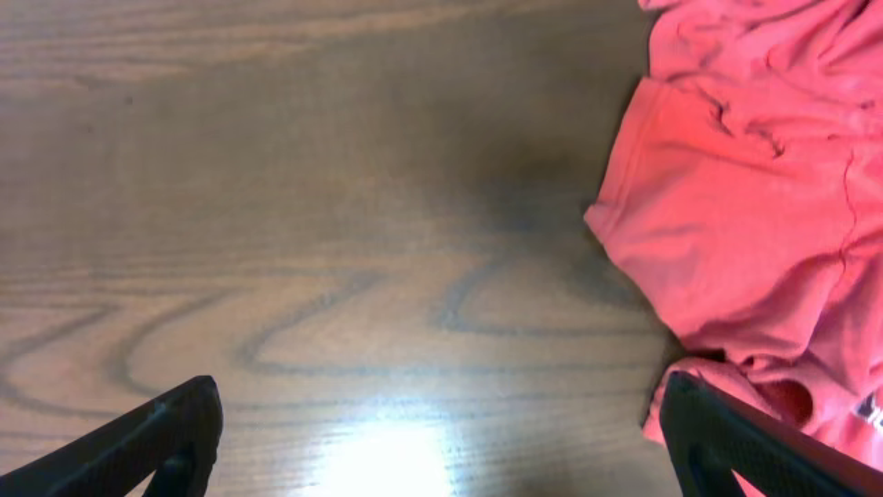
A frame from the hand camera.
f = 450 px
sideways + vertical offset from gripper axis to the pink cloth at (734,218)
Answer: You'd move 6.9 inches to the right and 0.9 inches down.
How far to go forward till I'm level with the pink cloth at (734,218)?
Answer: Roughly 7.0 inches ahead of the tips.
